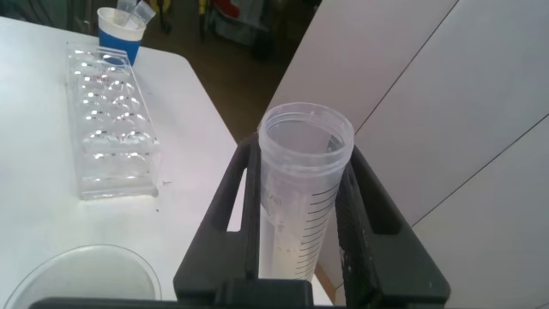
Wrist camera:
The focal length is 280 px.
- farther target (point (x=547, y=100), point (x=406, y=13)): point (x=406, y=13)
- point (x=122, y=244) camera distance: 29.3 centimeters
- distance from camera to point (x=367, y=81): 105.7 centimeters
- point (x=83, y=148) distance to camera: 28.5 centimeters
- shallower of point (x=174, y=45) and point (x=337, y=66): point (x=337, y=66)
